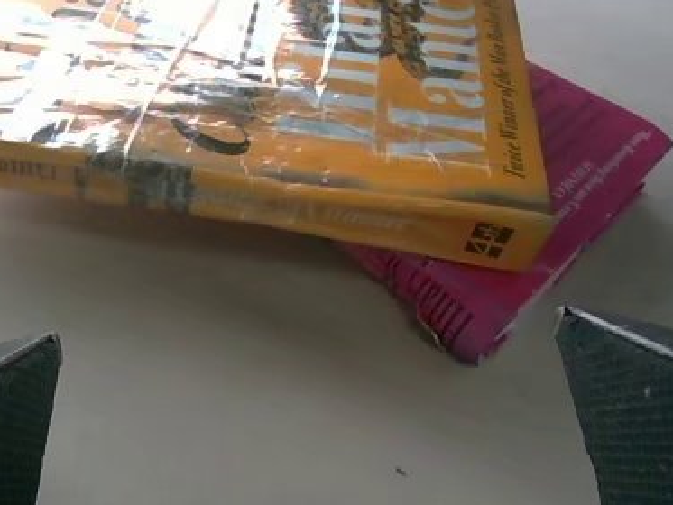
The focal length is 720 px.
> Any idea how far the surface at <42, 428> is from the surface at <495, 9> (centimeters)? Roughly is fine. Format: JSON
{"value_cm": 27}
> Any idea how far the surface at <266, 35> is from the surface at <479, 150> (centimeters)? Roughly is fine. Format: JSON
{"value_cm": 9}
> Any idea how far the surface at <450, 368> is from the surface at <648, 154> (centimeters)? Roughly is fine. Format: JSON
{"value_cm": 13}
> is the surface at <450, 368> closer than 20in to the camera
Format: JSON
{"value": true}
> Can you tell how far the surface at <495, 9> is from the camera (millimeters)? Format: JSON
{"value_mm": 303}
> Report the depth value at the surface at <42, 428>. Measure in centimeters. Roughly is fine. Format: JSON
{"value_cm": 9}
